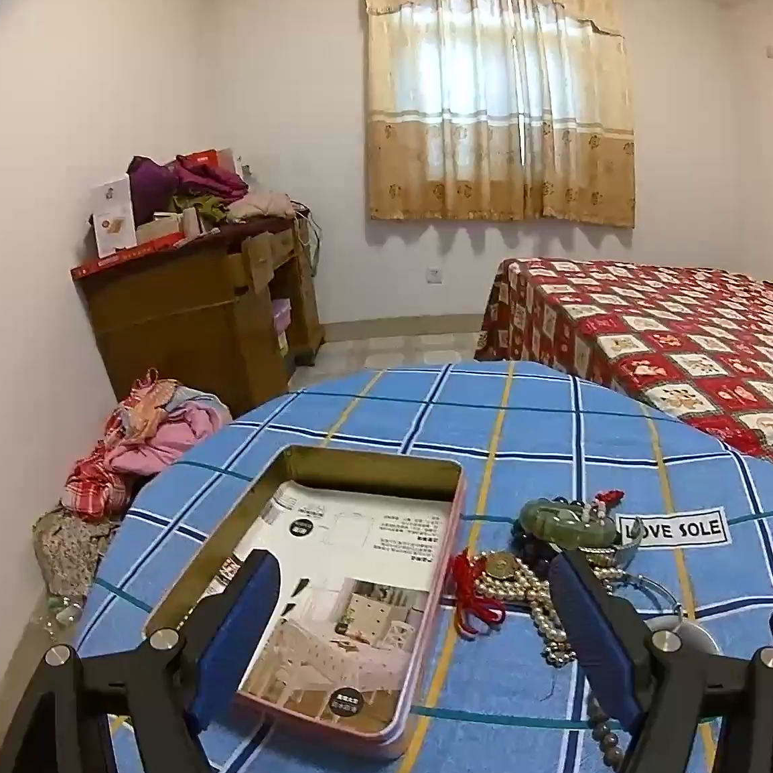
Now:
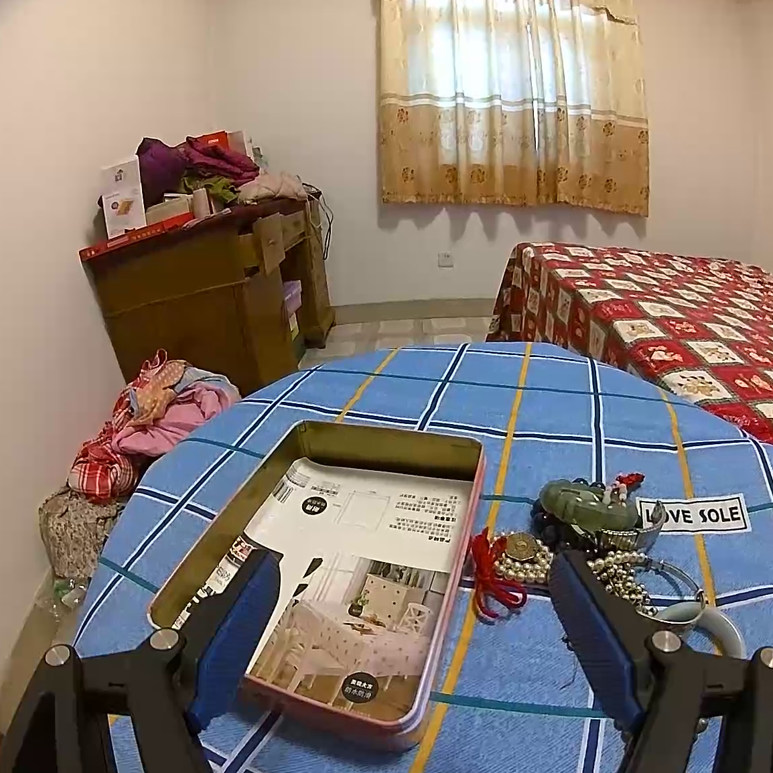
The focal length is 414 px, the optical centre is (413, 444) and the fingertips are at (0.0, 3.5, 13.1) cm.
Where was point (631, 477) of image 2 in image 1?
[610, 494]
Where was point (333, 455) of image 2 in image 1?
[319, 477]
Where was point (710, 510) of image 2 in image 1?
[690, 524]
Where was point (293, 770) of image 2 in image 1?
out of view
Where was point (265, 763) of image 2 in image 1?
out of view
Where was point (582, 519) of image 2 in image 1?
[560, 538]
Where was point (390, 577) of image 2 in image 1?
[374, 596]
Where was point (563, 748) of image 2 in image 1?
[542, 758]
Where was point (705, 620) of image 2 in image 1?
[684, 633]
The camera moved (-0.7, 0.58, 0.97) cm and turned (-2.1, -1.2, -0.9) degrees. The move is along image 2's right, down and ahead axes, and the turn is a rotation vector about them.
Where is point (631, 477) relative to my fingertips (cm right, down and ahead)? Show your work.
In image 1: (610, 494)
Lens distortion: too large to triangulate
Depth by eye ≈ 28.8 cm
Right of the camera ≈ 16.8 cm
Down from the camera ≈ 2.5 cm
Offset = (right, down, depth) - fingertips = (16.8, 2.5, 28.8) - (0.0, 3.5, 13.1) = (16.8, -1.0, 15.7) cm
Between the fingers? no
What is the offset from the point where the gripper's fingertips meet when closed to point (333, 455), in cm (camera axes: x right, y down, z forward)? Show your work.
In image 1: (319, 477)
Lens distortion: small
With the camera's turn undone = (319, 477) rotated by (2.1, 1.2, 0.9) degrees = (328, 460)
Shift in x = 328 - 333 = -5 px, too small to triangulate
Depth by eye ≈ 33.5 cm
Right of the camera ≈ -6.6 cm
Down from the camera ≈ 0.8 cm
Offset = (right, down, depth) - fingertips = (-6.6, 0.8, 33.5) - (0.0, 3.5, 13.1) = (-6.6, -2.7, 20.4) cm
Between the fingers? no
